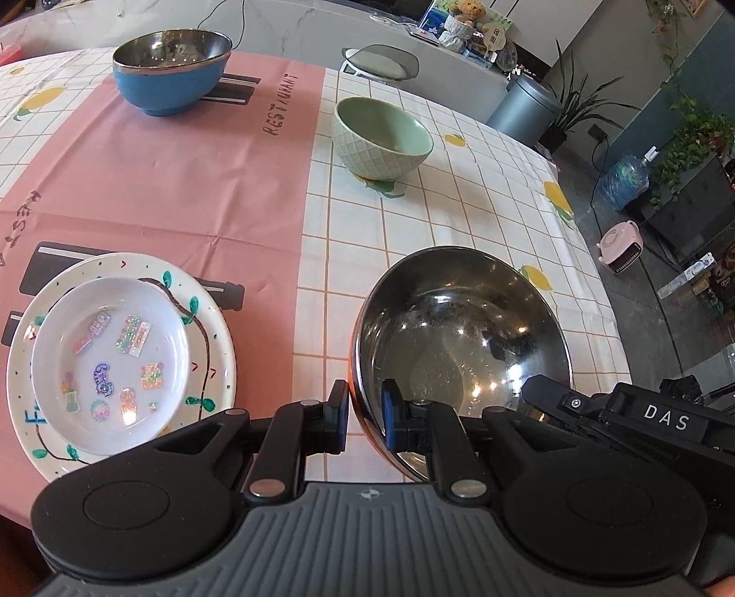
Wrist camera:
Operator: Estimate the distance from the camera to the blue steel-lined bowl at x=172, y=69.
Robot: 20.1 cm.
Operator: Out of the painted plate at x=215, y=335 and the grey bin at x=523, y=106, which one is the farther away?
Robot: The grey bin.
Operator: For this image, determine the depth of the stool at x=381, y=59.
Robot: 97.1 cm.
Operator: i need the depth for the point at x=256, y=180
Robot: 25.9 cm.
Operator: Is it more than 10 cm from the camera to the small stickered dish at x=110, y=358?
Robot: Yes.
Operator: Which sits in front relative to the camera, the pink placemat at x=184, y=183 or the pink heater at x=620, y=248?
Robot: The pink placemat.
Operator: between the point at x=317, y=320 and the point at x=267, y=158 which is further from camera
Robot: The point at x=267, y=158.
Operator: Compute the depth of the point at x=554, y=239 in camera coordinates.
Robot: 39.9 cm.
